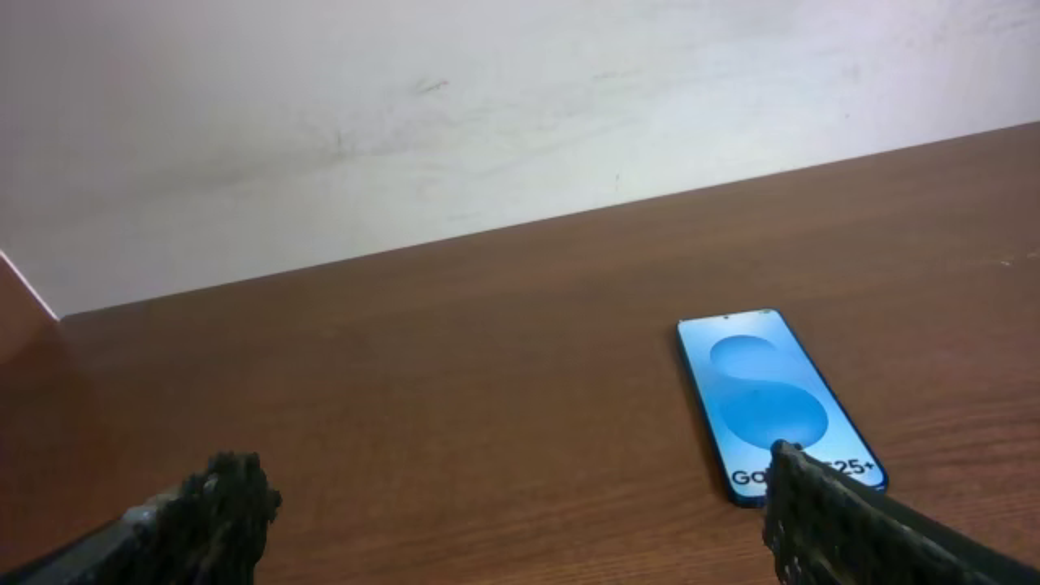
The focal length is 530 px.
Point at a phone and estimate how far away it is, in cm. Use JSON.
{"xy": [767, 400], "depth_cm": 31.3}
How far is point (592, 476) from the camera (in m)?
0.300
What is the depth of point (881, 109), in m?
0.590
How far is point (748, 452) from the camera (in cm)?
28.6
